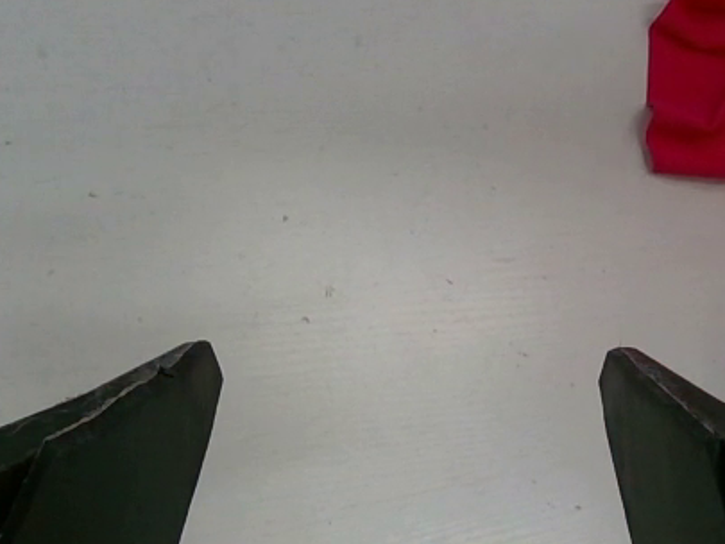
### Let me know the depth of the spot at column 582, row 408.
around 38.1cm

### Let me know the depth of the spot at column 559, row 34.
around 44.6cm

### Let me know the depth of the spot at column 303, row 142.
around 39.4cm

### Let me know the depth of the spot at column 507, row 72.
around 43.1cm

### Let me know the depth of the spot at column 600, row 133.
around 43.1cm

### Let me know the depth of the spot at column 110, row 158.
around 37.2cm

